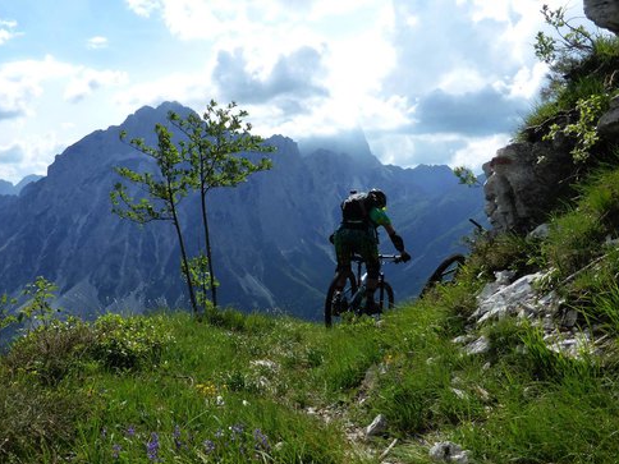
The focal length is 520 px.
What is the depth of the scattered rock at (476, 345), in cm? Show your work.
Edge pixels: (466, 354), (488, 340)
True size ≈ 29.2 cm
Size in pixels = √((488 - 466)² + (354 - 340)²) = 26 px
Depth = focal length · true size / size in pixels = 520 · 29.2 / 26 = 584.0 cm
